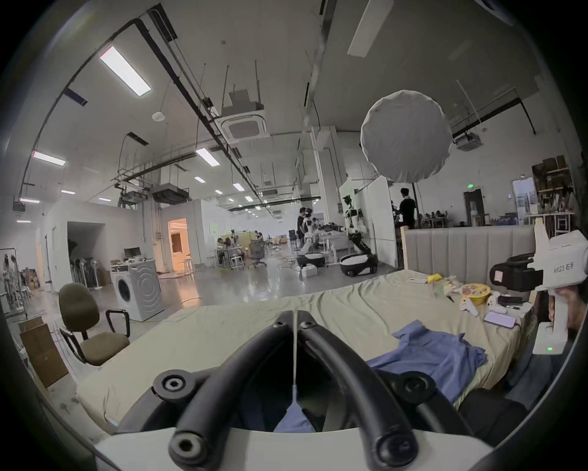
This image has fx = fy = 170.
estimated depth of the surface at (431, 266) (m) = 1.0
estimated depth of the surface at (269, 220) (m) = 7.8
Euclidean distance the surface at (347, 174) to the surface at (207, 143) (m) = 5.7
depth to the surface at (183, 151) (m) = 5.6
the surface at (157, 241) depth (m) = 6.1
the surface at (207, 143) or the surface at (347, 174) nearer camera = surface at (207, 143)
Euclidean distance the surface at (431, 266) to the surface at (326, 271) (m) = 2.9
depth reading for the surface at (326, 271) (m) = 3.9
